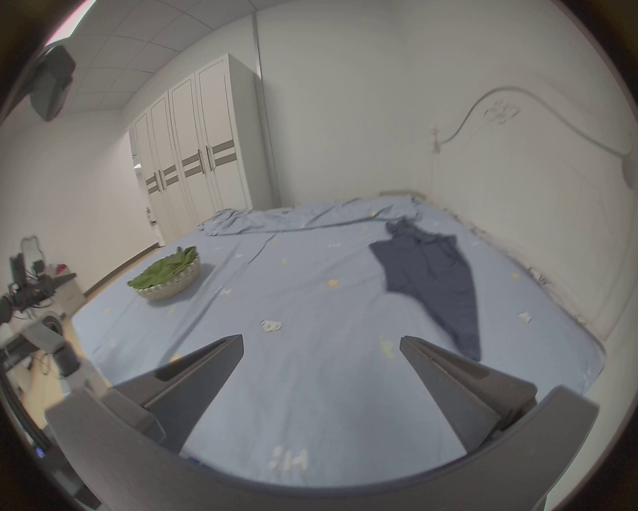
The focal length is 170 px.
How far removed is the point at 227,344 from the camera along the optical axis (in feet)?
0.247

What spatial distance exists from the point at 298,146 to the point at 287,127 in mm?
245

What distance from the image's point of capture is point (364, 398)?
200mm

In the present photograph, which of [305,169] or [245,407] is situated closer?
[245,407]

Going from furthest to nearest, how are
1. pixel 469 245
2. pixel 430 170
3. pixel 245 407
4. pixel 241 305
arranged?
pixel 430 170, pixel 469 245, pixel 241 305, pixel 245 407

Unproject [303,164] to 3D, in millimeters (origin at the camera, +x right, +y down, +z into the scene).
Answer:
(-155, -979, 1697)

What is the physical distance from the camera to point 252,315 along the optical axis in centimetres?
38.4

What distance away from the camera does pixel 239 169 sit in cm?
133.0

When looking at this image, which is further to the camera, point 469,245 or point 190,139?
point 190,139

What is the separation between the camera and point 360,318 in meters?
0.342

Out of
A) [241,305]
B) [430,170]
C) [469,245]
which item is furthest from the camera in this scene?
[430,170]

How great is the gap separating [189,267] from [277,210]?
37.51 inches

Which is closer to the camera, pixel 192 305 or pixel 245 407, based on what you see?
pixel 245 407

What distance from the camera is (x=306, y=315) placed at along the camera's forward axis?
369mm

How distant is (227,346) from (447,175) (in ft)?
4.319

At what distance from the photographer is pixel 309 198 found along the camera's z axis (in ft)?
6.162

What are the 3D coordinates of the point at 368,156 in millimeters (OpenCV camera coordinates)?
(503, -1009, 1566)

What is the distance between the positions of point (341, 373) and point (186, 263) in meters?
0.569

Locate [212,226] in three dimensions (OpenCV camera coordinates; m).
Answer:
(-0.752, -0.211, 1.089)

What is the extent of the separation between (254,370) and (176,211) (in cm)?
218.7

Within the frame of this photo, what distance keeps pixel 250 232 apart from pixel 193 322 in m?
0.681

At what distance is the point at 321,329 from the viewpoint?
0.330m

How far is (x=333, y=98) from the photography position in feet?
4.373
